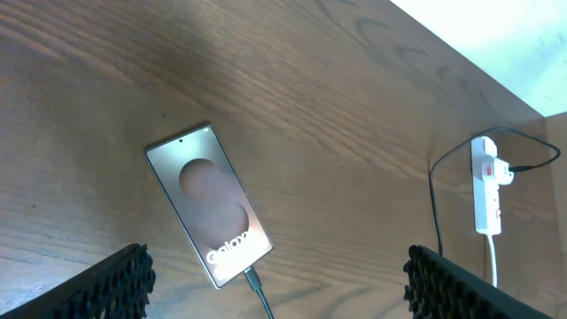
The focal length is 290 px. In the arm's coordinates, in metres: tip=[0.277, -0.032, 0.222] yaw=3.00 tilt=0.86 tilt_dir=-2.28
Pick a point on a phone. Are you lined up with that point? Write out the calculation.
Phone: at (208, 206)
Going straight down, the gripper lands at: (163, 238)
Offset right in the image ≈ 0.040 m
Offset up in the image ≈ 0.035 m
Image right, in the arm's axes = (cos(yaw), sin(yaw)) = (cos(3.00), sin(3.00)) = (-0.990, 0.141)
Image up, in the arm's axes = (-sin(yaw), cos(yaw)) = (-0.141, -0.990)
Move = offset right · image right + offset up · image up = 0.040 · (-0.990, 0.141) + 0.035 · (-0.141, -0.990) = (-0.045, -0.029) m
New position = tip + move = (0.277, -0.032) + (-0.045, -0.029) = (0.232, -0.061) m
Distance to move = √((-0.045)² + (-0.029)²) = 0.054 m
Lined up (within 0.02 m)? 0.054 ≥ 0.02, so no
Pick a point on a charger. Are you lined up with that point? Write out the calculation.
Charger: at (258, 291)
Going straight down, the gripper lands at: (163, 238)
Offset right in the image ≈ 0.105 m
Offset up in the image ≈ -0.057 m
Image right, in the arm's axes = (cos(yaw), sin(yaw)) = (cos(3.00), sin(3.00)) = (-0.990, 0.141)
Image up, in the arm's axes = (-sin(yaw), cos(yaw)) = (-0.141, -0.990)
Move = offset right · image right + offset up · image up = 0.105 · (-0.990, 0.141) + (-0.057) · (-0.141, -0.990) = (-0.096, 0.071) m
New position = tip + move = (0.277, -0.032) + (-0.096, 0.071) = (0.181, 0.039) m
Distance to move = √((-0.096)² + 0.071²) = 0.119 m
Lined up (within 0.02 m)? 0.119 ≥ 0.02, so no
